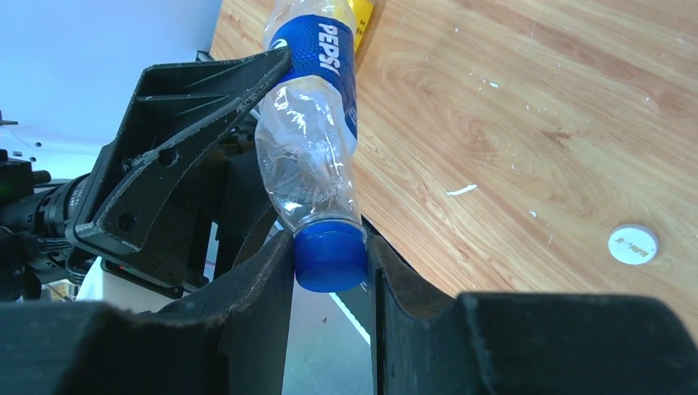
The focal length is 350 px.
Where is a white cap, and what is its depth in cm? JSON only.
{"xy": [633, 243], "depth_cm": 26.5}
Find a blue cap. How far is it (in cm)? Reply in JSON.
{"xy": [330, 246], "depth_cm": 13.2}
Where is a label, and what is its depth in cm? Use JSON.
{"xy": [318, 37], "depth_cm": 18.5}
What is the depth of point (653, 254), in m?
0.258
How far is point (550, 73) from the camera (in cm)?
30.1
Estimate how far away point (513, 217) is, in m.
0.334
